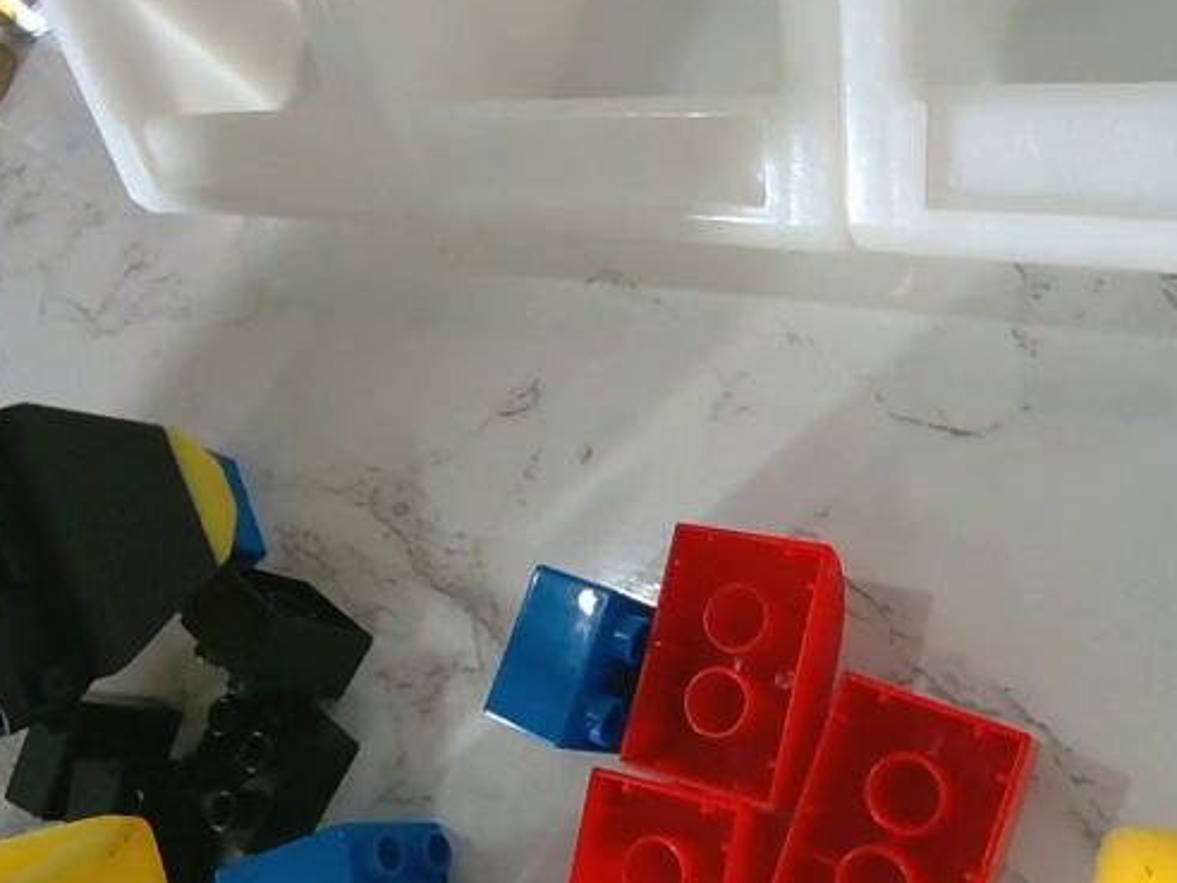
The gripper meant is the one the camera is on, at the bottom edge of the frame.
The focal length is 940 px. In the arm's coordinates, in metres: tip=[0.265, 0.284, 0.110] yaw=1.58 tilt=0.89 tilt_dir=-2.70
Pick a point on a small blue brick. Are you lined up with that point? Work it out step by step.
Small blue brick: at (570, 654)
Where the gripper would land if lowered straight down: (843, 867)
Offset right in the picture: about -0.047 m
Offset up in the picture: about 0.038 m
Picture right, in the arm's axes = (cos(yaw), sin(yaw)) = (cos(1.58), sin(1.58)) = (-0.009, 1.000)
Picture up, in the arm's axes = (-sin(yaw), cos(yaw)) = (-1.000, -0.009)
Move = offset right * picture right + offset up * picture up = -0.047 * (-0.009, 1.000) + 0.038 * (-1.000, -0.009) = (-0.038, -0.047) m
Goal = tip + move = (0.265, 0.284) + (-0.038, -0.047) = (0.227, 0.237) m
Distance to move = sqrt((-0.038)^2 + (-0.047)^2) = 0.060 m
Lined up (within 0.02 m)? 0.060 >= 0.02, so no
